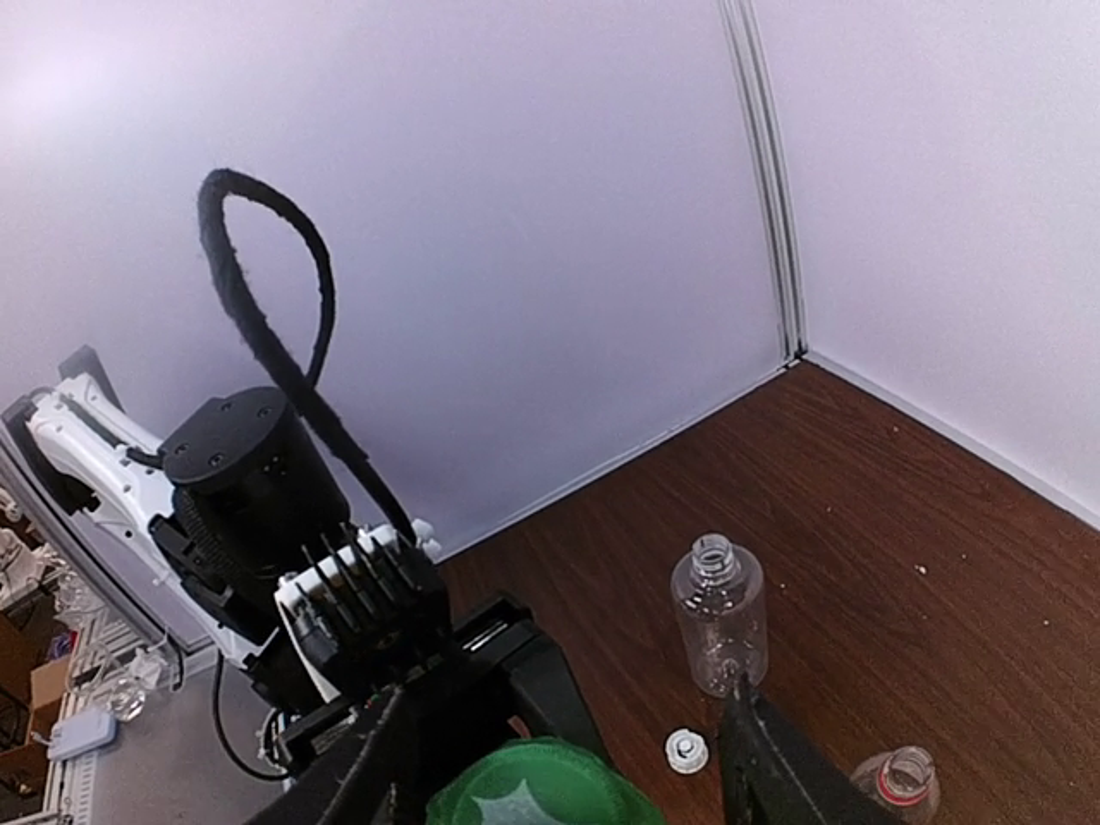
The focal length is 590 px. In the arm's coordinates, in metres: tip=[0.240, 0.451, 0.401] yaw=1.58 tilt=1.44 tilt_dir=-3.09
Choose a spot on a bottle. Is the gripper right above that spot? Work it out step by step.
Bottle: pixel (719, 576)
Where the gripper would land: below the image
Offset right in the image: about 0.045 m
Offset up in the image: about 0.210 m
Image right, in the arm's axes = (cos(yaw), sin(yaw)) = (cos(1.58), sin(1.58)) = (-0.009, 1.000)
Image up, in the arm's axes = (-sin(yaw), cos(yaw)) = (-1.000, -0.009)
Move = offset right * image right + offset up * image up = 0.045 * (-0.009, 1.000) + 0.210 * (-1.000, -0.009) = (-0.210, 0.043) m
New position = tip + move = (0.240, 0.451) + (-0.210, 0.043) = (0.030, 0.494) m
Distance to move = sqrt((-0.210)^2 + 0.043^2) = 0.214 m
Lined up (within 0.02 m)? 0.214 >= 0.02, so no
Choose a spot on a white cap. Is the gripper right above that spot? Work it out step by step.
White cap: pixel (684, 748)
Where the gripper would land: below the image
Offset right in the image: about -0.005 m
Offset up in the image: about 0.149 m
Image right, in the arm's axes = (cos(yaw), sin(yaw)) = (cos(1.58), sin(1.58)) = (-0.009, 1.000)
Image up, in the arm's axes = (-sin(yaw), cos(yaw)) = (-1.000, -0.009)
Move = offset right * image right + offset up * image up = -0.005 * (-0.009, 1.000) + 0.149 * (-1.000, -0.009) = (-0.149, -0.006) m
New position = tip + move = (0.240, 0.451) + (-0.149, -0.006) = (0.091, 0.445) m
Distance to move = sqrt((-0.149)^2 + (-0.006)^2) = 0.149 m
Lined up (within 0.02 m)? 0.149 >= 0.02, so no
